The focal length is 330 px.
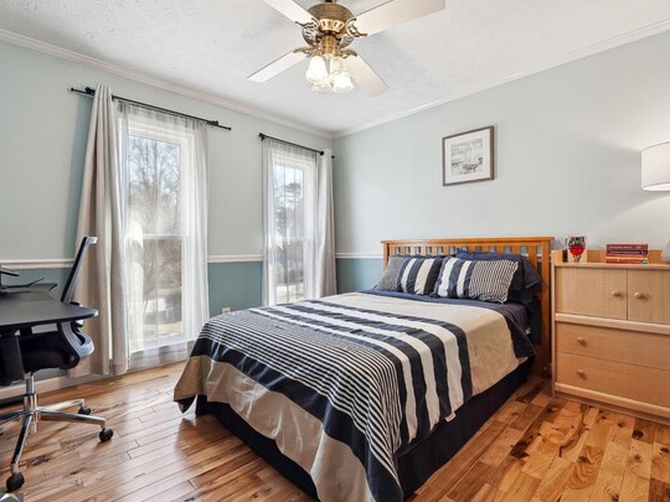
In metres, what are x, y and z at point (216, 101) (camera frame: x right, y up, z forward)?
(-1.15, 1.46, 3.30)

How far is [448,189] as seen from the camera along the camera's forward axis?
10.8 ft

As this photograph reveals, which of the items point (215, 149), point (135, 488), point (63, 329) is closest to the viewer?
point (135, 488)

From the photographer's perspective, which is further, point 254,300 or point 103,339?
point 254,300

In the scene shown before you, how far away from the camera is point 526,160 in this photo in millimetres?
2782

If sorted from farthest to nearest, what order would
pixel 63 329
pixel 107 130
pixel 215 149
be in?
pixel 215 149 > pixel 107 130 > pixel 63 329

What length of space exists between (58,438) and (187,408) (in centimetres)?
64

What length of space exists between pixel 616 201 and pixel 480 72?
1.45 m

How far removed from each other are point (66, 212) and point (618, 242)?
4027 millimetres

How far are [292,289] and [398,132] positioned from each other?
2138mm

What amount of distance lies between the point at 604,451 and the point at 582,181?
6.03 ft

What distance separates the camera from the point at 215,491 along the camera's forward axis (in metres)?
1.42

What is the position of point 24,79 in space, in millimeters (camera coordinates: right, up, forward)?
(-2165, 1194, 2393)

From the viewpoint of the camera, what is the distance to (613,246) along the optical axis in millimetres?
2149

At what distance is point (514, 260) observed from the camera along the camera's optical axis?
2508 mm

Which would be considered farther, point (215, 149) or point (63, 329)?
point (215, 149)

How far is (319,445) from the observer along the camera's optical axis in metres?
1.25

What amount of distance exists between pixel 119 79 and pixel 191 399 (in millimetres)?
2574

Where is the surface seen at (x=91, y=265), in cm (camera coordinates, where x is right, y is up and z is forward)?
(-184, -11, 257)

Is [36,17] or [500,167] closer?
[36,17]

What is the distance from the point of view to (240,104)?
136 inches

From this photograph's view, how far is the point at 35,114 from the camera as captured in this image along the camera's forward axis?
7.97 ft

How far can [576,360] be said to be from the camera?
2.14 m
